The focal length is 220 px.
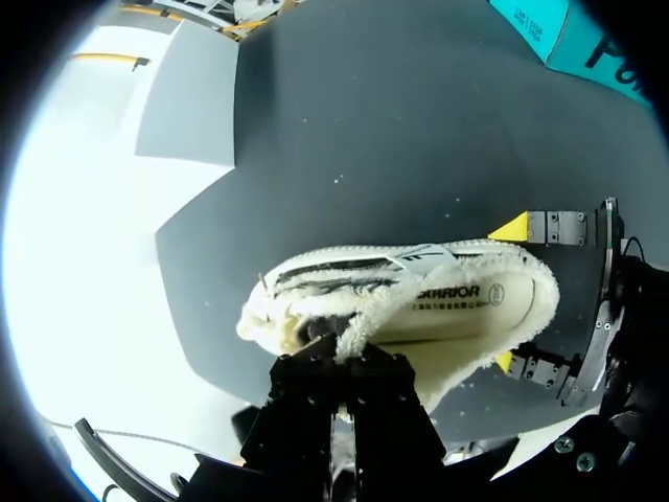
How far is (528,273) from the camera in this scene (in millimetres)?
108

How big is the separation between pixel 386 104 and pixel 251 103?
0.185 meters

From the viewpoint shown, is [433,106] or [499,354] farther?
[433,106]

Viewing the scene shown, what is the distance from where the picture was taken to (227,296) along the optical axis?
11.37 inches

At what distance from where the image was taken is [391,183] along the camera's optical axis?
0.174 m

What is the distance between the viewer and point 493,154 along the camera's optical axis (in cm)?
13.2

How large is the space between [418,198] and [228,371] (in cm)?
41.6

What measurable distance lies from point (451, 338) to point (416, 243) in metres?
0.080

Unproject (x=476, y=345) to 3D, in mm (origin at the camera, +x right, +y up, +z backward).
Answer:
(91, -59, -119)

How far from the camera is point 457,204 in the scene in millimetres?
154

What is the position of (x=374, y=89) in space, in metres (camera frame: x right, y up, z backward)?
(0.032, 0.158, -0.163)

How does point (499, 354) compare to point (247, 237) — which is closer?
point (499, 354)

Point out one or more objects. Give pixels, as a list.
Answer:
- fleecy tongue (355, 319)

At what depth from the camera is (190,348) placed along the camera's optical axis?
40.6 cm

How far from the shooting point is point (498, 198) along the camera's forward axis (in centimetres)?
13.8

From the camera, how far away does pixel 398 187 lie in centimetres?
17.2

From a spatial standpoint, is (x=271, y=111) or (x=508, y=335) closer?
(x=508, y=335)

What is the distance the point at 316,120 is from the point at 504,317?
239mm
